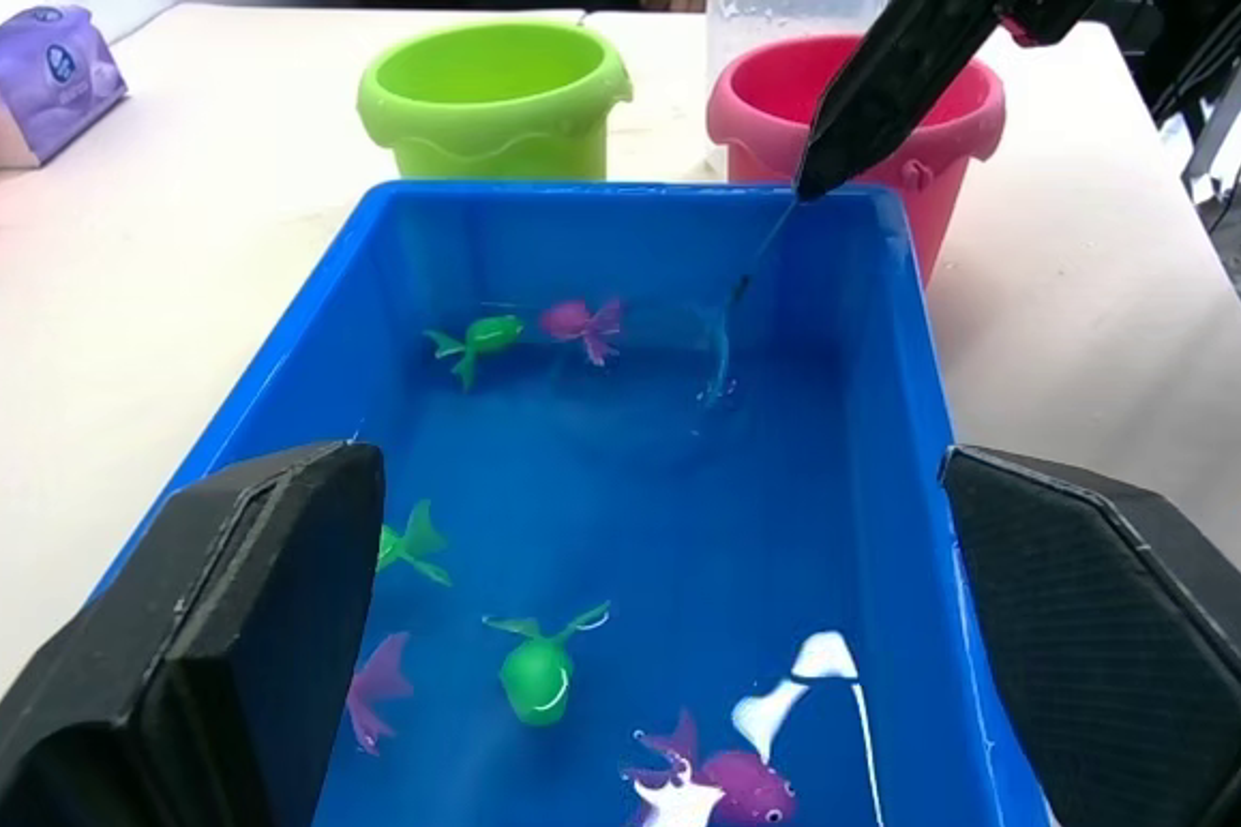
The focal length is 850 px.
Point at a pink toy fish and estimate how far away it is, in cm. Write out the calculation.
Pixel: (569, 322)
Endpoints: (547, 333), (616, 333)
Size in pixels = 616 − 547 = 69 px
Actual size ≈ 2.7 cm
Distance = focal length × actual size ÷ size in pixels = 850 × 2.7 ÷ 69 = 33.3 cm
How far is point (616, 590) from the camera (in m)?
0.245
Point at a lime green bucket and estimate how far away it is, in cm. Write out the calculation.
Pixel: (464, 116)
Endpoints: (359, 100), (626, 100)
Size in pixels = 626 − 359 = 267 px
Actual size ≈ 10.9 cm
Distance = focal length × actual size ÷ size in pixels = 850 × 10.9 ÷ 267 = 34.7 cm
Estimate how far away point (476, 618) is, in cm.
24.1
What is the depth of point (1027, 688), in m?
0.081
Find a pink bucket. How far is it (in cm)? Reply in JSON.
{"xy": [764, 123], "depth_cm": 29.2}
